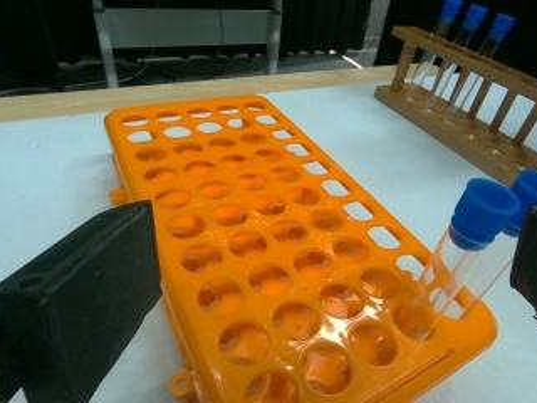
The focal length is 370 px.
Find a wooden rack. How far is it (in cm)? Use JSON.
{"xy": [497, 151], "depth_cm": 36.5}
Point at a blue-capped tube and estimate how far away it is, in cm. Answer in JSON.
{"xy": [487, 205], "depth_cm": 10.6}
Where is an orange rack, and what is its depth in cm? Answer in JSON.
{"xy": [291, 261], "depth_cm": 16.8}
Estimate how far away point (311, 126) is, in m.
0.38
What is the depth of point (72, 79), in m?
1.74
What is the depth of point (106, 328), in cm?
6.7
